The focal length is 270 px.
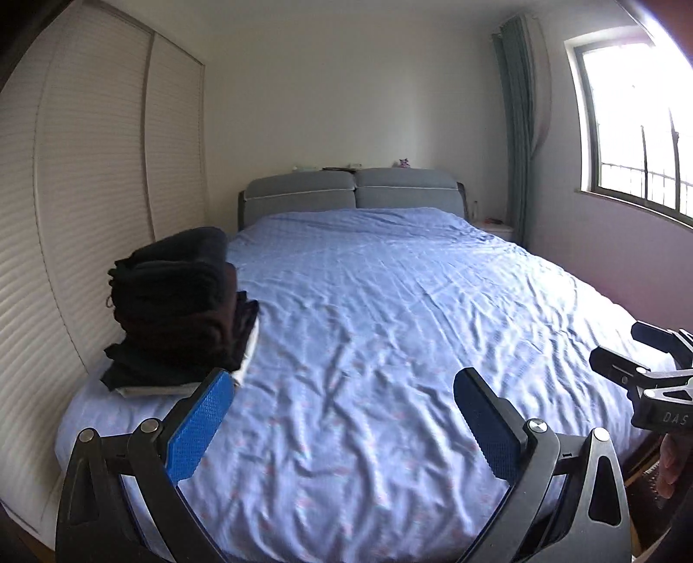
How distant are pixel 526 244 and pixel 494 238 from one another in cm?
106.0

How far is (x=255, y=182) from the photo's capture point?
6.636 feet

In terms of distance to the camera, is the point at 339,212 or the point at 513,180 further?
the point at 513,180

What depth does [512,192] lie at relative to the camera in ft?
6.824

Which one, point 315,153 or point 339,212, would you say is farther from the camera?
point 315,153

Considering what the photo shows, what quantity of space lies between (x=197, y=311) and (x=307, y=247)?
0.923 m

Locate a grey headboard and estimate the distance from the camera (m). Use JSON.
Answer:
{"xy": [353, 191], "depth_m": 2.003}

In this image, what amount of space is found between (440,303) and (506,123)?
8.191 ft

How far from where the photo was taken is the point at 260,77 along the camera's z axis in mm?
1753

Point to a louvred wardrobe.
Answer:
(86, 195)

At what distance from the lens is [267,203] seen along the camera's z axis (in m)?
1.961

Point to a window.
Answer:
(637, 130)

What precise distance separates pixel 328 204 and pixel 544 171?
192.0 cm

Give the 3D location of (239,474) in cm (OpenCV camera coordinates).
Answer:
(-14.5, 25.3, 29.2)

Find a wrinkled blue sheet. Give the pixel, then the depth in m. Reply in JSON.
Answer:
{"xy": [390, 303], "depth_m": 0.702}

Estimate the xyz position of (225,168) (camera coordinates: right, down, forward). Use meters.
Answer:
(-1.081, -1.158, 2.085)

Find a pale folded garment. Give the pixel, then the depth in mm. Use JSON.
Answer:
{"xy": [164, 390], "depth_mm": 409}

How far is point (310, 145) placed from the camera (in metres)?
2.062

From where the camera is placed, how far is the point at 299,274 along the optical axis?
3.008ft

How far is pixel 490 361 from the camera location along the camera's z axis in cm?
47.1

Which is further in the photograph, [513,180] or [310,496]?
[513,180]

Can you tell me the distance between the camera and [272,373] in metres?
0.481
